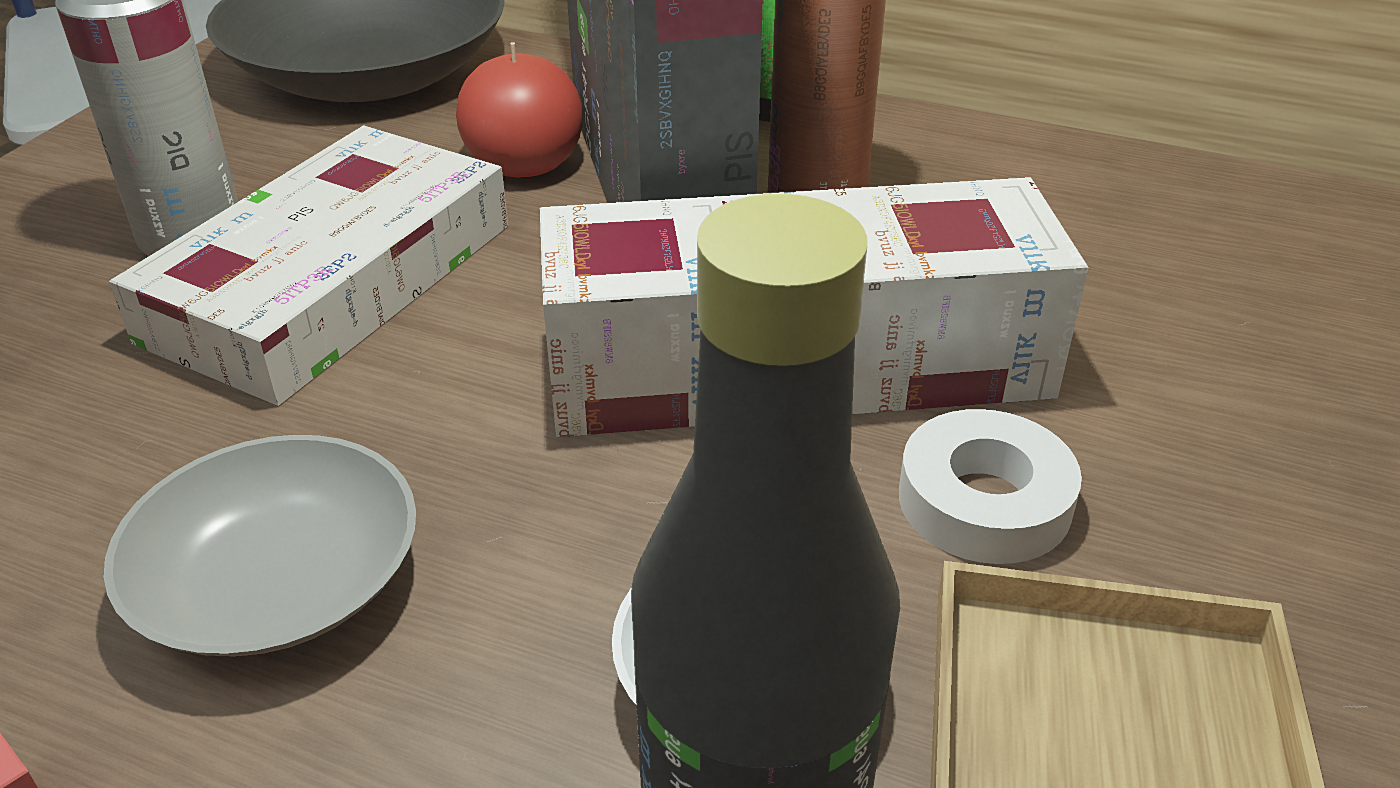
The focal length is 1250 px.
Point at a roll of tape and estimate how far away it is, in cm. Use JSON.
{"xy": [978, 513], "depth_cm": 46.6}
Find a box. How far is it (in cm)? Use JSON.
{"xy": [311, 261], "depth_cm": 56.6}
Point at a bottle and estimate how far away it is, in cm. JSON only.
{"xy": [768, 525], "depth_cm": 24.2}
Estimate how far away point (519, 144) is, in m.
0.659
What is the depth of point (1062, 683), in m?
0.425
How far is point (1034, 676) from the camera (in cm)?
42.8
